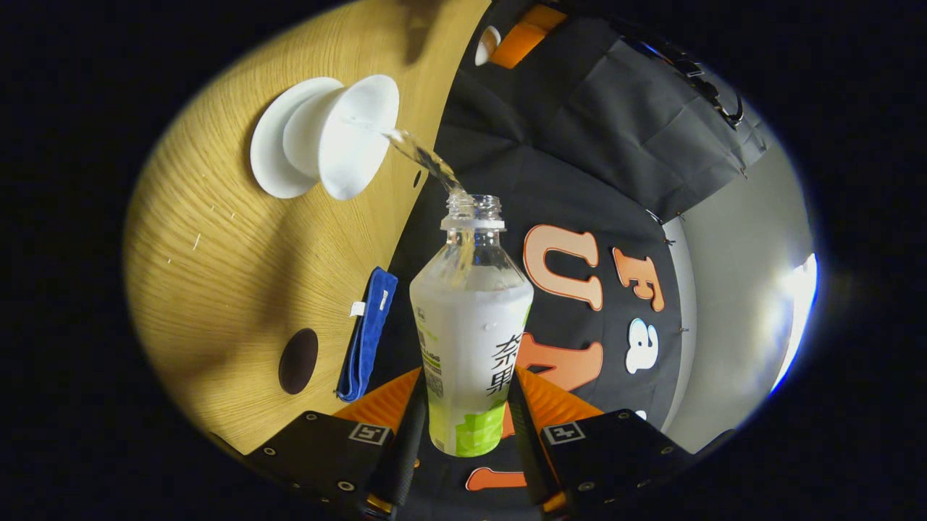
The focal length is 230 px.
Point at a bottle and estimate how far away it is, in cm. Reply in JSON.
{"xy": [471, 290], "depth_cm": 8.1}
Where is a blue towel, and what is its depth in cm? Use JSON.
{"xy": [381, 284], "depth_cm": 44.2}
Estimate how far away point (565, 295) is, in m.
0.593
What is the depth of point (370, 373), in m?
0.409
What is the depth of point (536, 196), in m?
0.722
